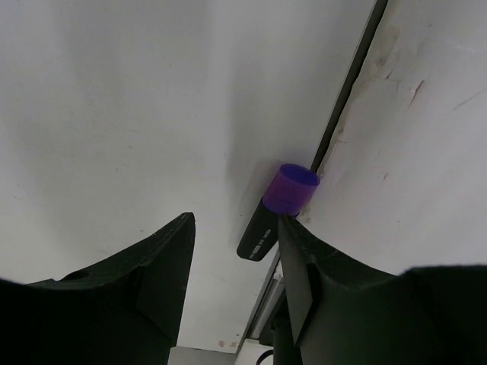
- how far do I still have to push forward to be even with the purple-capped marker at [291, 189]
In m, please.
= 0.028
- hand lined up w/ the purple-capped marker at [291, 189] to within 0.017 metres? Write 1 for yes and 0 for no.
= 0
